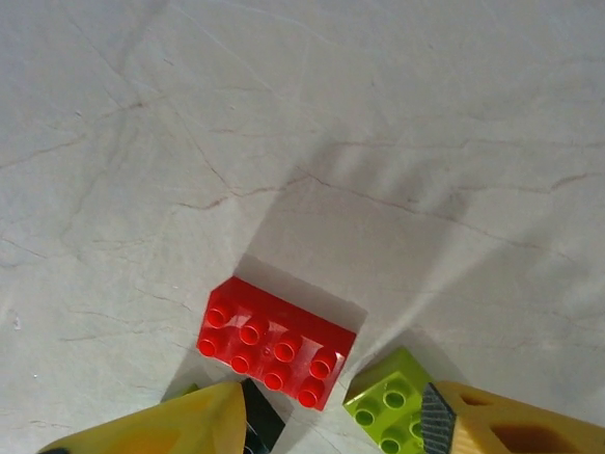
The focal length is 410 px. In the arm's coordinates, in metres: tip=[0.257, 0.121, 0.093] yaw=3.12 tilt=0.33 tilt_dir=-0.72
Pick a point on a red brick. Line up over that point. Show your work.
Red brick: pixel (275, 343)
Where the gripper would land: (382, 286)
Error right in the picture ≈ -0.042 m
Error up in the picture ≈ -0.022 m
Picture right, in the arm's axes = (cos(yaw), sin(yaw)) = (cos(3.12), sin(3.12)) = (-1.000, 0.022)
Picture up, in the arm's axes = (-sin(yaw), cos(yaw)) = (-0.022, -1.000)
Move = error right × picture right + error up × picture up = -0.042 × (-1.000, 0.022) + (-0.022) × (-0.022, -1.000) = (0.042, 0.021) m
New position = tip + move = (0.257, 0.121) + (0.042, 0.021) = (0.299, 0.142) m
Distance to move = √(0.042² + 0.021²) = 0.047 m
Lined up before the move (within 0.02 m)? 0.047 ≥ 0.02, so no
